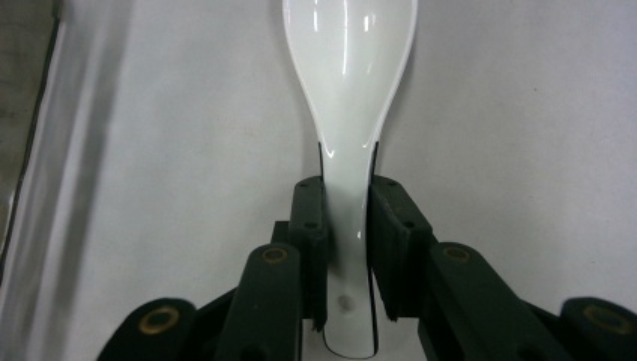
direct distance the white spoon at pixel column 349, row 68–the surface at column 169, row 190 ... 2.8 inches
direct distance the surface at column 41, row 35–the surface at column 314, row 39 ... 3.6 inches
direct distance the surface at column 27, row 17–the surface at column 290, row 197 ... 3.9 inches
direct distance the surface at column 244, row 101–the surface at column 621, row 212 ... 5.4 inches
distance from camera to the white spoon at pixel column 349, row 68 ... 3.6 inches
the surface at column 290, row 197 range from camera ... 4.4 inches
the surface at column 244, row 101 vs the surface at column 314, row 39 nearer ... the surface at column 314, row 39
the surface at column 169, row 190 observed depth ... 4.4 inches
